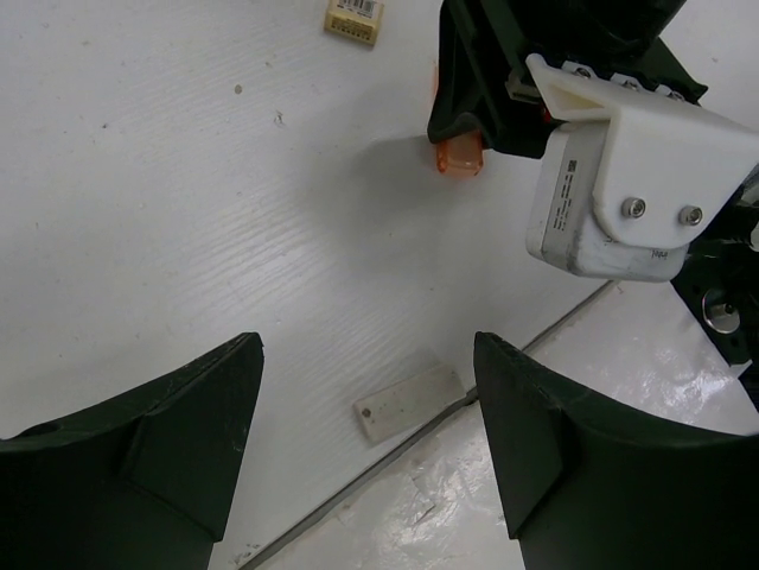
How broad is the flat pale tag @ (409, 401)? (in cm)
2.4 cm.
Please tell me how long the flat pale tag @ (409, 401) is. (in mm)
54 mm.
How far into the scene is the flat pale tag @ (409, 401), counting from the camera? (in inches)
9.0 in.
